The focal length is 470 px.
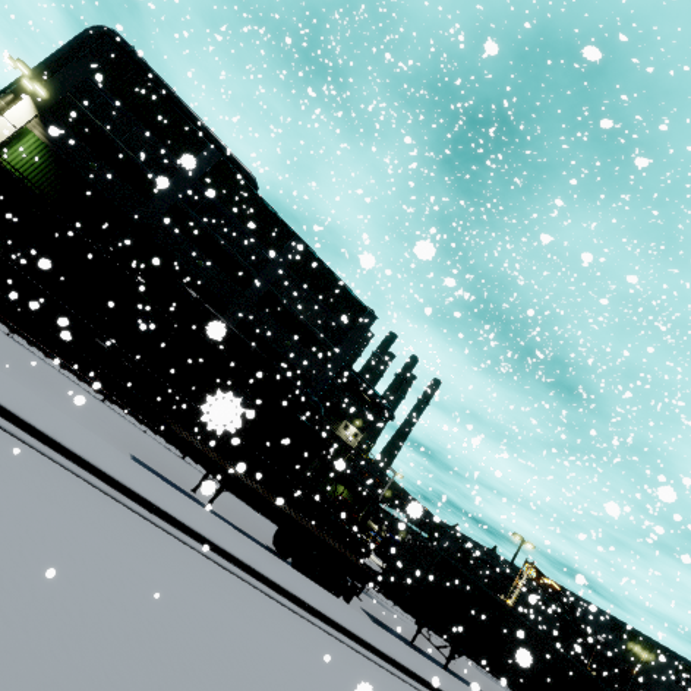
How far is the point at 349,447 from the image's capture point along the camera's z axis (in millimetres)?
50615

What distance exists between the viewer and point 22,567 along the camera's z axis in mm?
5625

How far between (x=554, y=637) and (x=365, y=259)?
82685 mm

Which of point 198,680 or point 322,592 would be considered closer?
point 198,680

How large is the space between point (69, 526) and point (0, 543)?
1.81 metres

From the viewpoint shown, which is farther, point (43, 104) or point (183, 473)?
point (43, 104)

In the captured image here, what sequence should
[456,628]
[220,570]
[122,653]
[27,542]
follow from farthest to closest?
[456,628] > [220,570] > [27,542] > [122,653]

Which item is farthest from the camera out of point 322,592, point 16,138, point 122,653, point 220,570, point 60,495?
point 16,138

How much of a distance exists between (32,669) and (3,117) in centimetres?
2944

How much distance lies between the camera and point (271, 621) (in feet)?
34.1

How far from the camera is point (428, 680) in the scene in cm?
1505

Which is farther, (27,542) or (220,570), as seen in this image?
(220,570)

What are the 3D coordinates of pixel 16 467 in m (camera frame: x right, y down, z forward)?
(-5.53, 2.01, 8.00)

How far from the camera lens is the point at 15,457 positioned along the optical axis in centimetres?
834

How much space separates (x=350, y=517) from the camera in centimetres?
3591

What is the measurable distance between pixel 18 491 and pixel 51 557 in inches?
62.7

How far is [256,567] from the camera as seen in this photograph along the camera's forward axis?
12.2 m

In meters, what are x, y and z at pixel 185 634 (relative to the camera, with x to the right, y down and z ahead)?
(-2.32, 4.13, 7.05)

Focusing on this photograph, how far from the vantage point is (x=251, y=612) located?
32.6ft

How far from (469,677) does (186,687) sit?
2620 cm

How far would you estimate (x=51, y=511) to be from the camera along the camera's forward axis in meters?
7.48

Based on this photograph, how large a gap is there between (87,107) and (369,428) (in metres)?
41.3

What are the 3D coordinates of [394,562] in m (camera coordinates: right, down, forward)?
(2.22, 9.83, 22.21)
